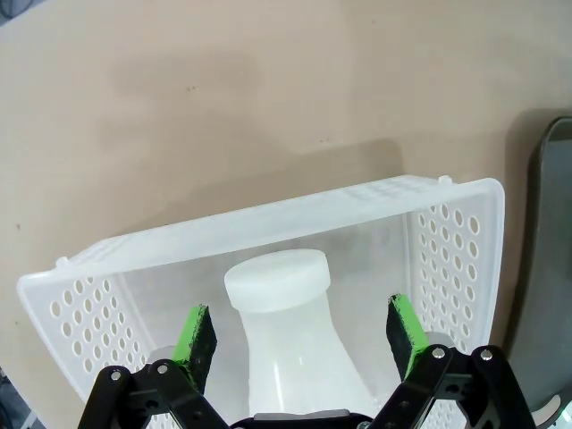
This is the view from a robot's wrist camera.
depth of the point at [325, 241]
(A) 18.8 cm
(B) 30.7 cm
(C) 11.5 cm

(A)

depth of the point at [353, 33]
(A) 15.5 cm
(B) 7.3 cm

(A)

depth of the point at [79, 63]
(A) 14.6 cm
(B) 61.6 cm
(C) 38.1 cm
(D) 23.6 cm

(A)

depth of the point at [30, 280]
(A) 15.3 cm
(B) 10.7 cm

(B)

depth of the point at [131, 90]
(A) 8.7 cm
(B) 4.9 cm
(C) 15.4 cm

(C)

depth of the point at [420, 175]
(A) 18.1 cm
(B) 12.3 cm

(A)

